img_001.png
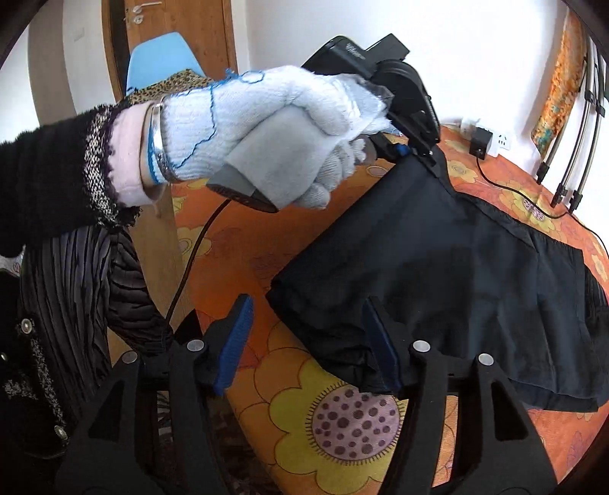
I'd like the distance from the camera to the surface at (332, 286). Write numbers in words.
Six inches
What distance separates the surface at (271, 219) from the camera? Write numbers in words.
Nine inches
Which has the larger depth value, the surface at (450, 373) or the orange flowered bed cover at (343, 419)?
The orange flowered bed cover at (343, 419)
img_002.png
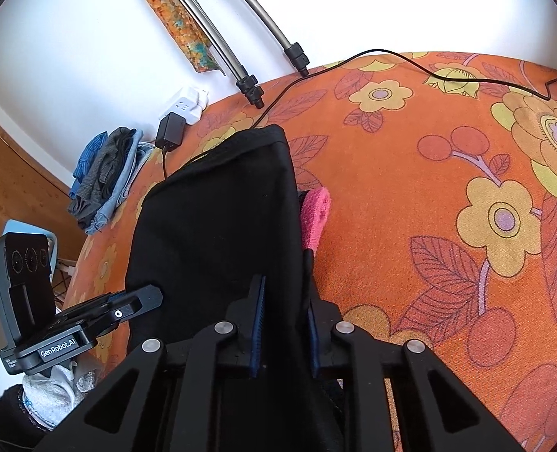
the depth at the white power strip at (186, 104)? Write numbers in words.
Fifteen inches
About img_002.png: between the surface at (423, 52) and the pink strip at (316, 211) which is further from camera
The surface at (423, 52)
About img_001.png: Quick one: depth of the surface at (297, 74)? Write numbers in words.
Four inches
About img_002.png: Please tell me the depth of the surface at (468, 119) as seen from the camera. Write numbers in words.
Five inches
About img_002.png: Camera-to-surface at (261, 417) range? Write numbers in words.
Four inches
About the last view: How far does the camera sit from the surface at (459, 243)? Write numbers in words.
Four inches
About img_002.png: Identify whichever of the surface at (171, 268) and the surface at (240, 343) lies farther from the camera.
The surface at (171, 268)
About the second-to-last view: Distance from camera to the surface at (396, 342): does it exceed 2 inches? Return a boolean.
True
